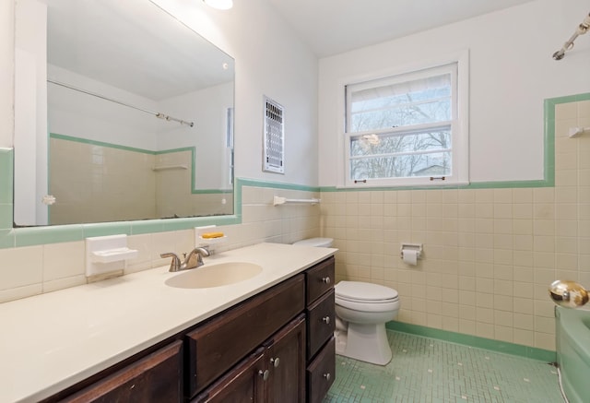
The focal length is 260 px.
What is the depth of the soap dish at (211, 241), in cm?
120.0
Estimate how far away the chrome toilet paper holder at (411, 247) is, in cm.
208.8
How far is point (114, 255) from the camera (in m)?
0.85
